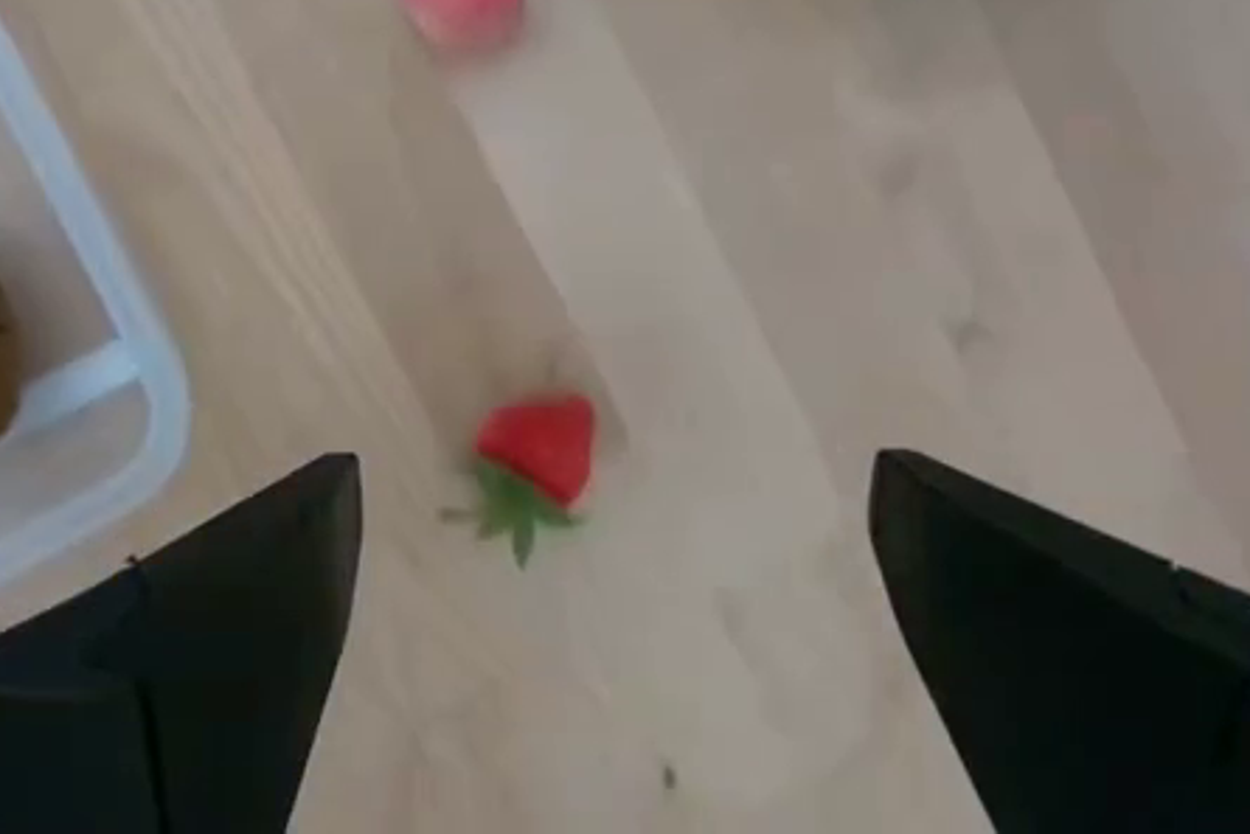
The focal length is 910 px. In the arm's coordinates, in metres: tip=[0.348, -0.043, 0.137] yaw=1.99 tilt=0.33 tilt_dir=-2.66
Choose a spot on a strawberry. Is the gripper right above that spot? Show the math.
Strawberry: pixel (537, 456)
Spot straight below the gripper: (576, 382)
Gap right in the image ~ -0.010 m
Gap up in the image ~ -0.016 m
Image right, in the arm's axes = (cos(yaw), sin(yaw)) = (cos(1.99), sin(1.99)) = (-0.407, 0.913)
Image up, in the arm's axes = (-sin(yaw), cos(yaw)) = (-0.913, -0.407)
Move = gap right * image right + gap up * image up = -0.010 * (-0.407, 0.913) + (-0.016) * (-0.913, -0.407) = (0.019, -0.003) m
New position = tip + move = (0.348, -0.043) + (0.019, -0.003) = (0.367, -0.046) m
Length of the move = sqrt(0.019**2 + (-0.003)**2) = 0.019 m
Lined up (within 0.02 m)? 0.019 < 0.02, so yes
